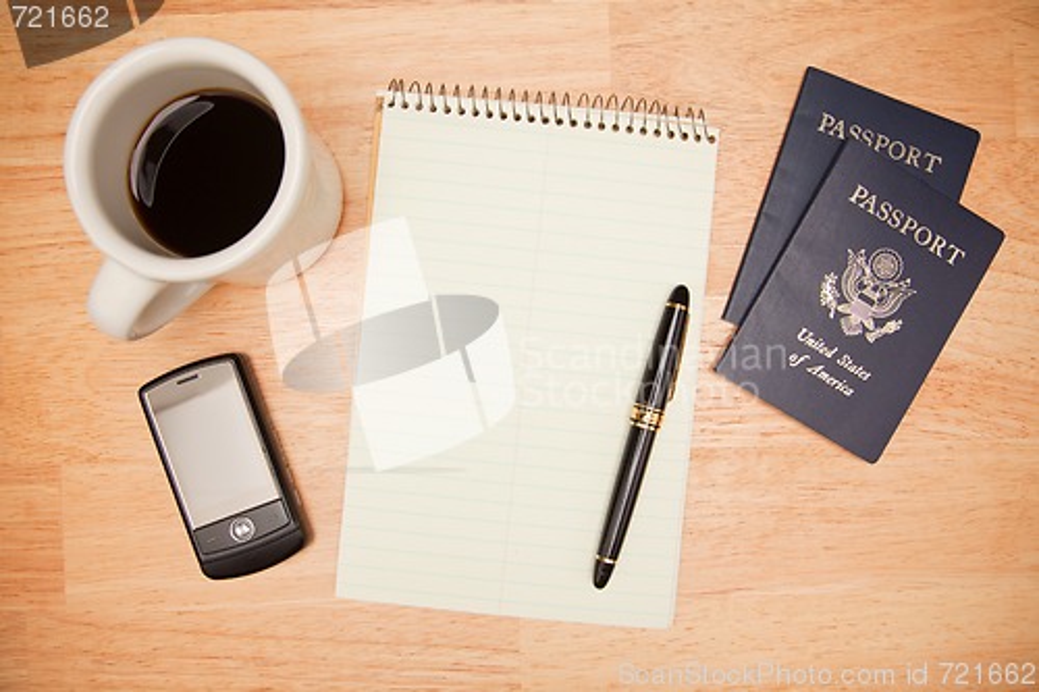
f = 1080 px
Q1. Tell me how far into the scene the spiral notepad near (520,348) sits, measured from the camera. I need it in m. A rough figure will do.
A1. 0.50 m.

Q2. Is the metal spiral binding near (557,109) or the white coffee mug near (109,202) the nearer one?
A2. The white coffee mug.

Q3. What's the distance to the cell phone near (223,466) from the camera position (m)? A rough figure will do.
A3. 0.49 m.

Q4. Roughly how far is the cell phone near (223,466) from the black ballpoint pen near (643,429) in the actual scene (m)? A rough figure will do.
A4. 0.19 m.

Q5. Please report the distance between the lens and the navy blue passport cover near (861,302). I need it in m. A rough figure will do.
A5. 0.51 m.

